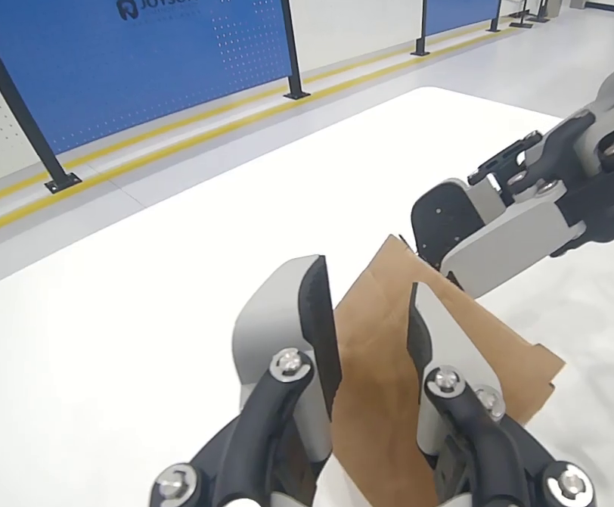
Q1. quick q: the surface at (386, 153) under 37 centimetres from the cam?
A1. nope

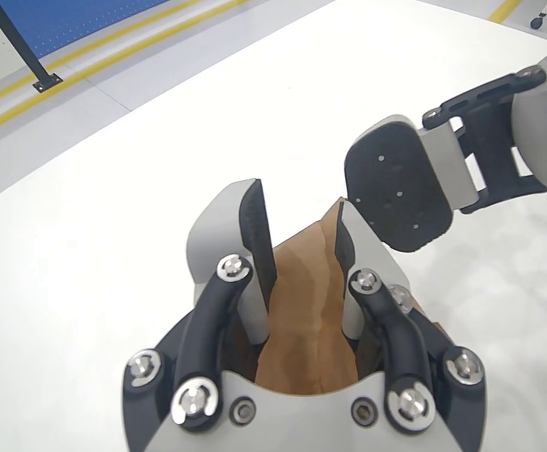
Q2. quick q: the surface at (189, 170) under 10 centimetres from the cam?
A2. nope

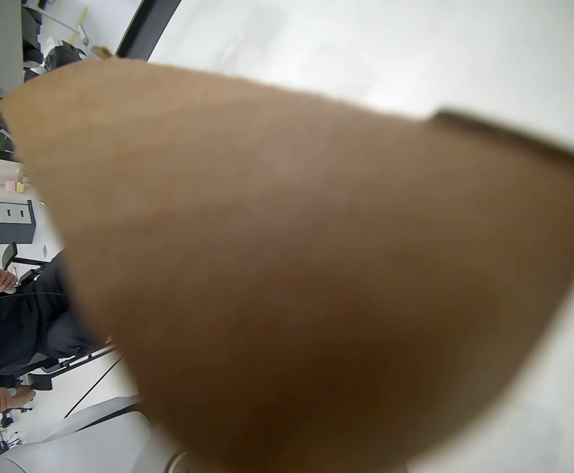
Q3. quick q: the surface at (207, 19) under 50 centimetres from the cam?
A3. yep

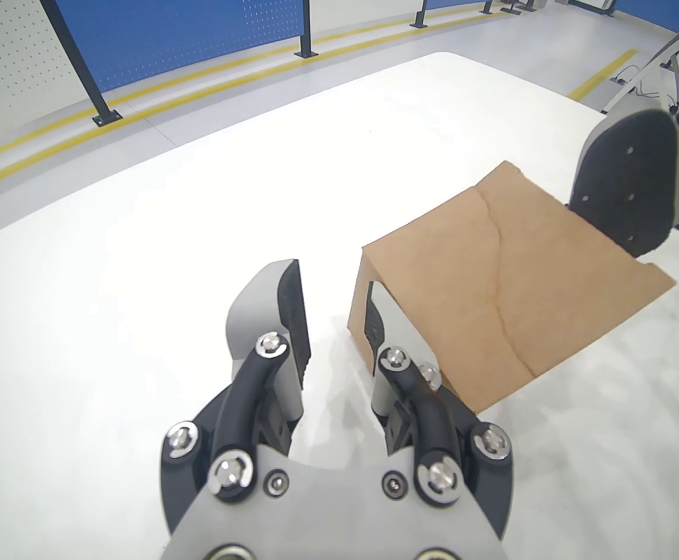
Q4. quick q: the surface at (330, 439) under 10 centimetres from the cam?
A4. nope

